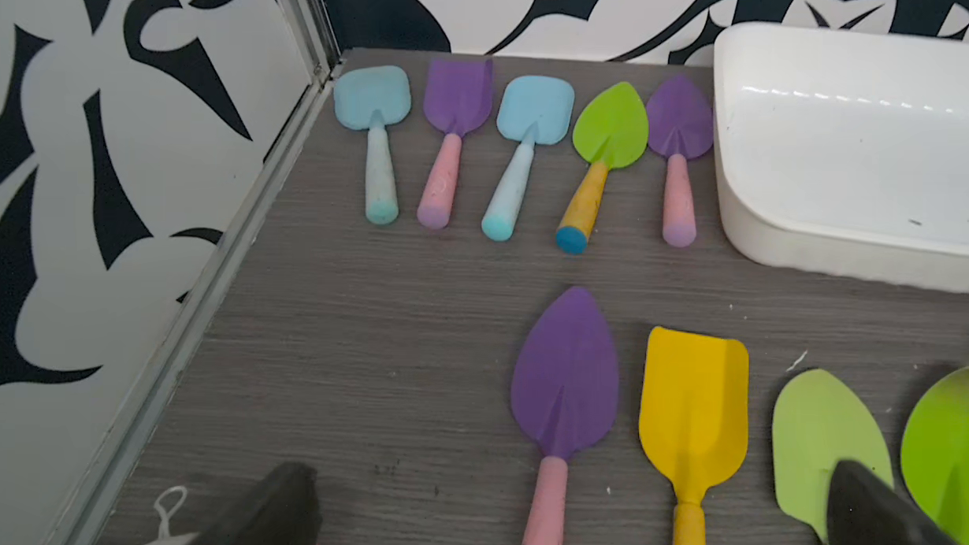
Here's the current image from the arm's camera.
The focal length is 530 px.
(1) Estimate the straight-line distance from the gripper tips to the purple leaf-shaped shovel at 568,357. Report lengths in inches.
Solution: Approximately 10.7 in.
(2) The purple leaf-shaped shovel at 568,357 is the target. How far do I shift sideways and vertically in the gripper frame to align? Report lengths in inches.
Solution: Right by 0.2 in, down by 6.6 in.
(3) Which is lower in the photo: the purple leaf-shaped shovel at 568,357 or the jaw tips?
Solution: The jaw tips.
